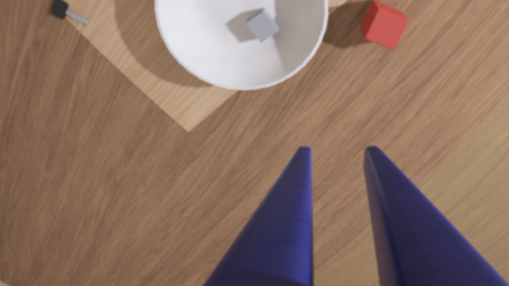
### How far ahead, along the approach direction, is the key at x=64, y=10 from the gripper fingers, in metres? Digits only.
0.291

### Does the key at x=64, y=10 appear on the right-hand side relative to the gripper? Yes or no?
no

